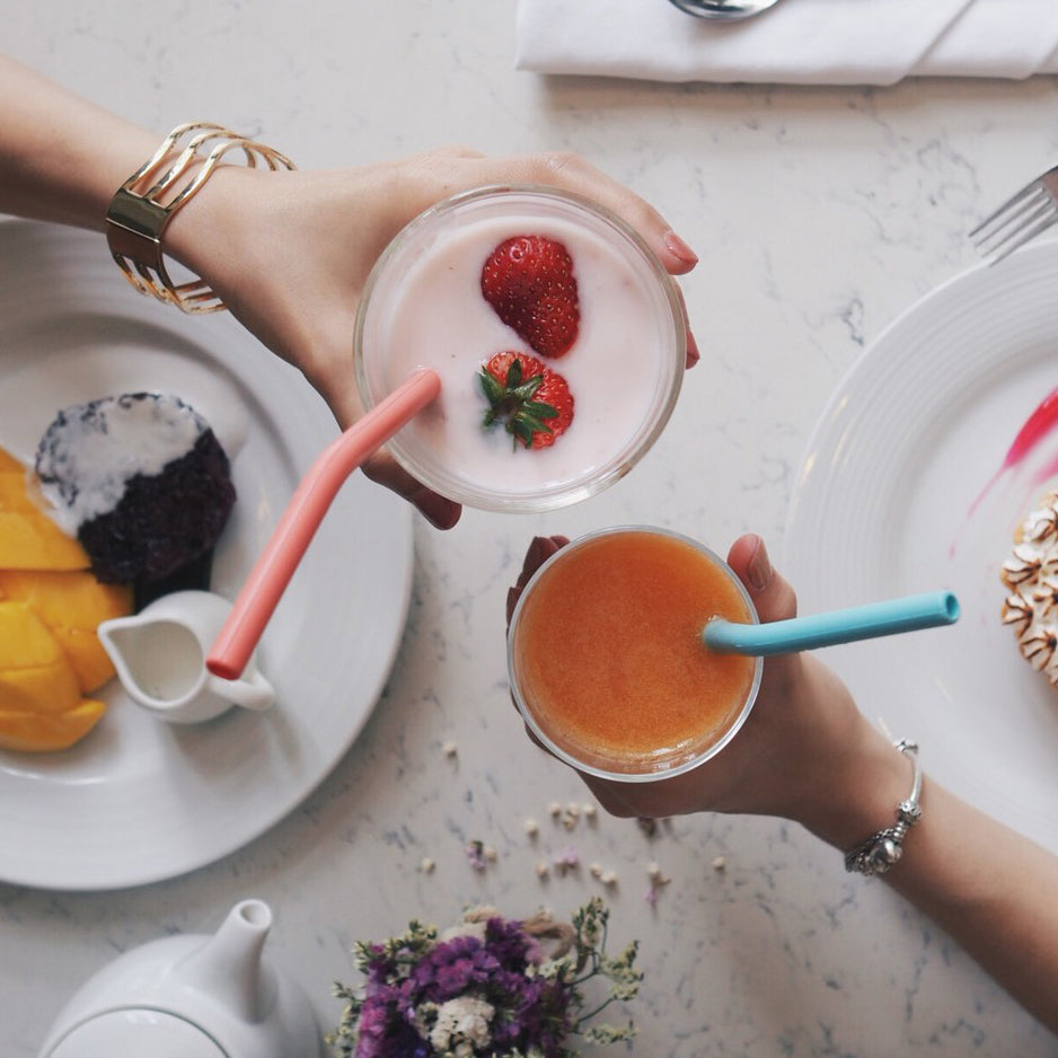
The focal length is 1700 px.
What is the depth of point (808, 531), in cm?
58.4
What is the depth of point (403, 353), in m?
0.478
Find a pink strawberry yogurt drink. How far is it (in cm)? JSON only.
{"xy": [474, 331], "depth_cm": 47.6}
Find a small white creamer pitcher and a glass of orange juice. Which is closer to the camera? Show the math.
Small white creamer pitcher: pixel (178, 659), depth: about 59.8 cm
Glass of orange juice: pixel (629, 655), depth: about 50.6 cm
Compare the depths: 50.6 < 59.8
Closer: glass of orange juice
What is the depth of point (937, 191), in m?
0.612
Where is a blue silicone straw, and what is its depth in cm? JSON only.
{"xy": [832, 625], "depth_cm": 44.3}
